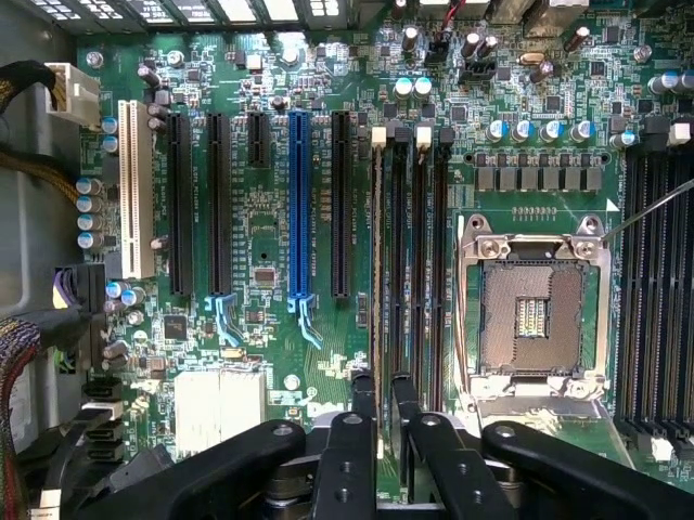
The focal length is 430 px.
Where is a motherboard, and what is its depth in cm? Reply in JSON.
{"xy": [386, 197], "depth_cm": 21.1}
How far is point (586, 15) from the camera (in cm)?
20.3
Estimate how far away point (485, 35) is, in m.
0.206
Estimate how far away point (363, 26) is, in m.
0.209
